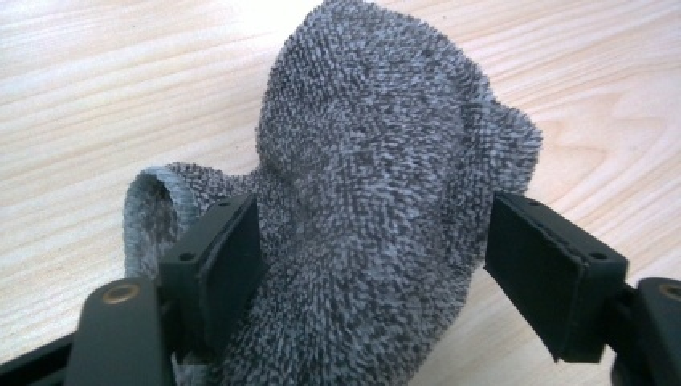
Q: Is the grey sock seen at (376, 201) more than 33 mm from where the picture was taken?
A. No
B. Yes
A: B.
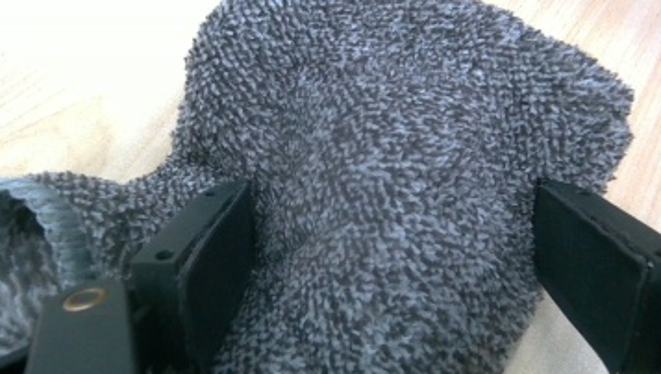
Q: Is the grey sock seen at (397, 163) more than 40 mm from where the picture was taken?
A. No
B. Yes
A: B.
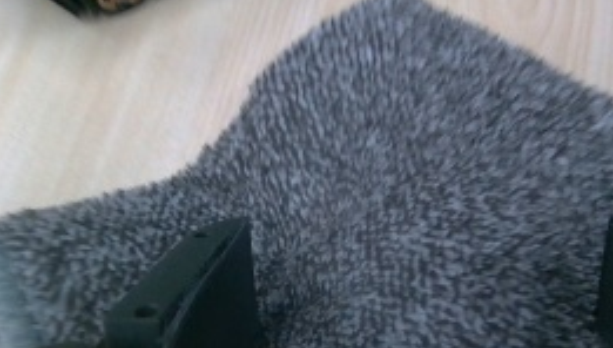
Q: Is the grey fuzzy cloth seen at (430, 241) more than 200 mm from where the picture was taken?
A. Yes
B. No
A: B.
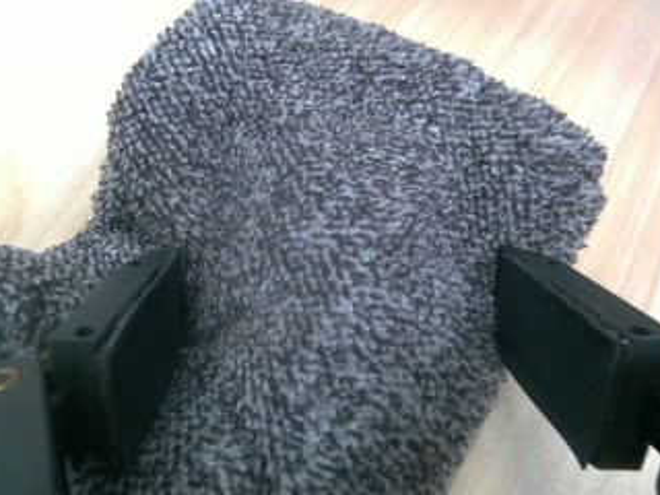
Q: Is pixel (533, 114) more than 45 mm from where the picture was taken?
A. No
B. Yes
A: B.
